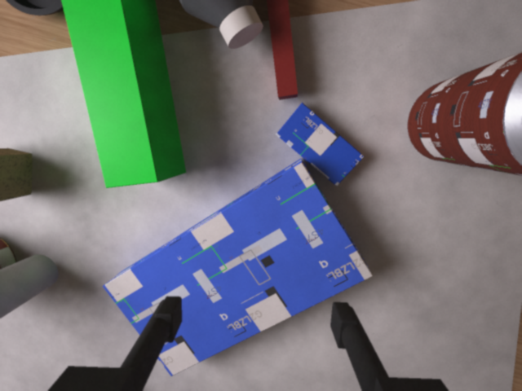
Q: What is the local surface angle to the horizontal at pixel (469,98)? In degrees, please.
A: 90 deg
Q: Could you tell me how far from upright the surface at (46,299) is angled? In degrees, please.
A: 90 deg
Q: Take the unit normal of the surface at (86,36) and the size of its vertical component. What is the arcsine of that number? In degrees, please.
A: 90 deg
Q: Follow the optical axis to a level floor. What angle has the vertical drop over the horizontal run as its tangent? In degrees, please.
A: 76 deg
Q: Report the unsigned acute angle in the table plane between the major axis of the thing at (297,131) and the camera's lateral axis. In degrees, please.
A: 40 deg
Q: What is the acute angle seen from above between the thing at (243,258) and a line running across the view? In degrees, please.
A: 33 deg
